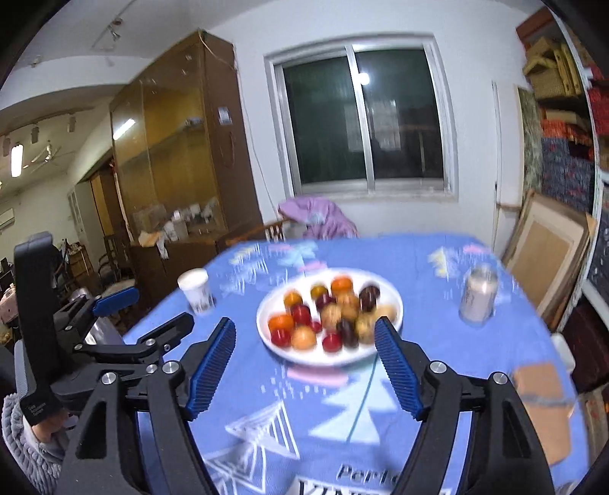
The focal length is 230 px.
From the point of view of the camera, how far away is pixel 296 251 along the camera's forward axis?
73.6 centimetres

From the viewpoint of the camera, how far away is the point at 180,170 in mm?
1378

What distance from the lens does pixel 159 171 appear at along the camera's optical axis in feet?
4.693

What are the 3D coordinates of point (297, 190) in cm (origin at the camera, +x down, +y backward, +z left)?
(-51.0, -169.1, 6.2)

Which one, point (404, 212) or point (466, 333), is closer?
point (466, 333)

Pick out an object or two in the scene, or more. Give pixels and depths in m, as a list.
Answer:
- pale drink can (478, 295): 0.305 m
- white plate (263, 324): 0.410 m
- white paper cup (196, 291): 0.470 m

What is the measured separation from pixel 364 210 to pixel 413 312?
1.185 m

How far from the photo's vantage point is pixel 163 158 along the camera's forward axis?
4.479 feet

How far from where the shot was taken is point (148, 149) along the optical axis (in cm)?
130.1

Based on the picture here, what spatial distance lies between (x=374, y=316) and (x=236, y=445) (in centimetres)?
28.4

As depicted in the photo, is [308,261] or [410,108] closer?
[308,261]

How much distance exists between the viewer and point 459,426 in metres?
0.185

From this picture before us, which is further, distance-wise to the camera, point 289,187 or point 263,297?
point 289,187

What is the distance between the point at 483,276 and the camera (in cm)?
31.3

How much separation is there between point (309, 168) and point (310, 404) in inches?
62.95

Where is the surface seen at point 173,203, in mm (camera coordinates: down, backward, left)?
(-447, -1629, 1064)

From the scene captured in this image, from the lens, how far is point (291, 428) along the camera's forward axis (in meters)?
0.243

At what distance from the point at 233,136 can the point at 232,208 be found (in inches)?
19.13
